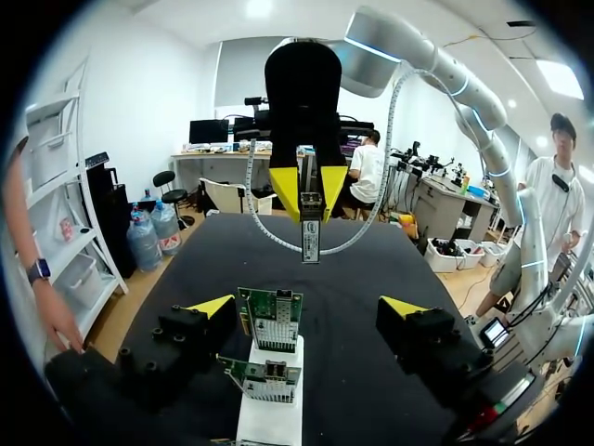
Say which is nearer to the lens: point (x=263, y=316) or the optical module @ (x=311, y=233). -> The optical module @ (x=311, y=233).
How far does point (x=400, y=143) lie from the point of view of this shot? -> The depth is 260 centimeters.
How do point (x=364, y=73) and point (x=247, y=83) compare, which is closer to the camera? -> Point (x=364, y=73) is the nearer one.
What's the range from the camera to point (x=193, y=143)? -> Point (x=193, y=143) sits about 232 centimeters away.
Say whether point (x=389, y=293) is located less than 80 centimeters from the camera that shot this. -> yes
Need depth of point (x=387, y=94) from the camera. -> 226 centimeters from the camera.
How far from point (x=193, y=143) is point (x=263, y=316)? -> It comes to 296 centimeters.
